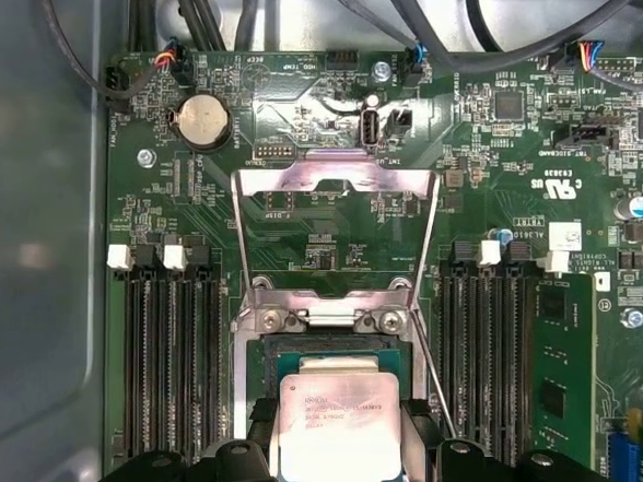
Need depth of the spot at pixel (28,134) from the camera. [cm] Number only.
13.1

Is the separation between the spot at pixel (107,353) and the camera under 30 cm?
yes

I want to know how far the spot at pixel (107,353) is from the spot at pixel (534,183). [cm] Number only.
18.4

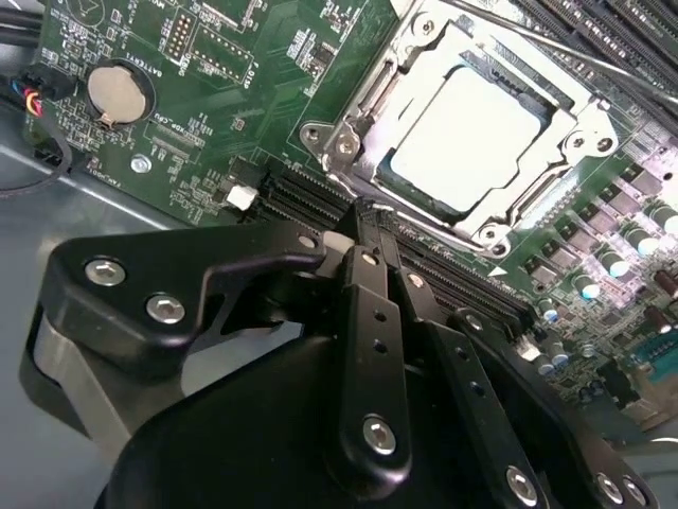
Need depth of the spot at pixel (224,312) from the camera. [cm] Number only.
9.4

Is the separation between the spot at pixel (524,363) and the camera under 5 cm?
no

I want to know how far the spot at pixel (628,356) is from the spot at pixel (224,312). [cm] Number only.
21.9

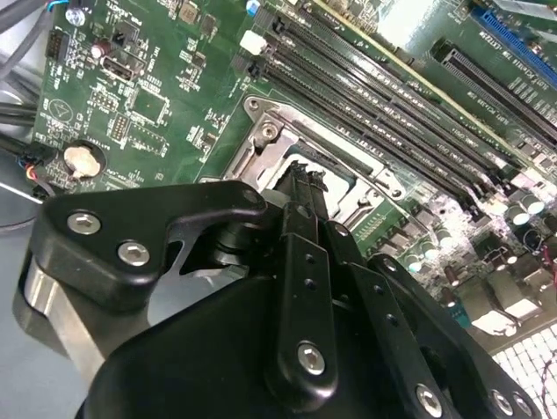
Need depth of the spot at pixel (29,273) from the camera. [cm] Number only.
7.2

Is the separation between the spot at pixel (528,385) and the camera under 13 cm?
no

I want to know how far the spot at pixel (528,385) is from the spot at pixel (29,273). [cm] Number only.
25.2

